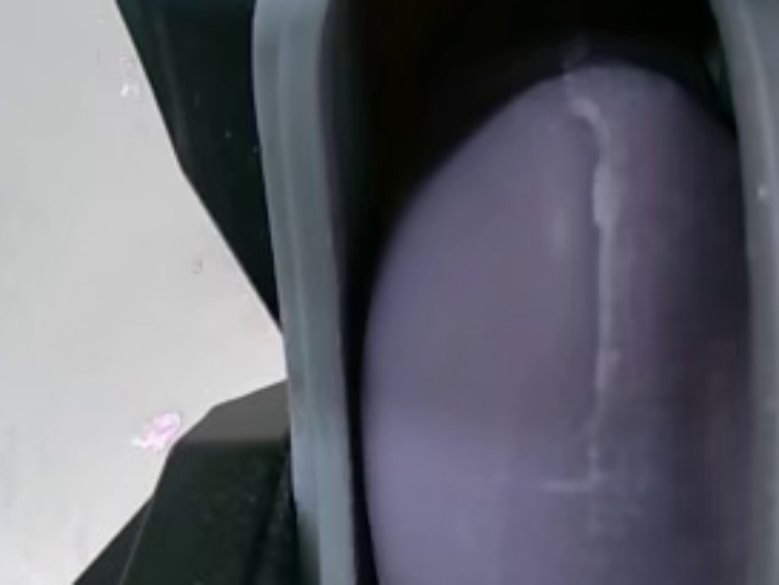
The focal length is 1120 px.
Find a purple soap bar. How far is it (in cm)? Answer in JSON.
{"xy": [555, 369], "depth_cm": 5.5}
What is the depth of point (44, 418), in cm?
14.1
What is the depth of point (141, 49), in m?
0.066
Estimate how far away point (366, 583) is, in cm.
6.9
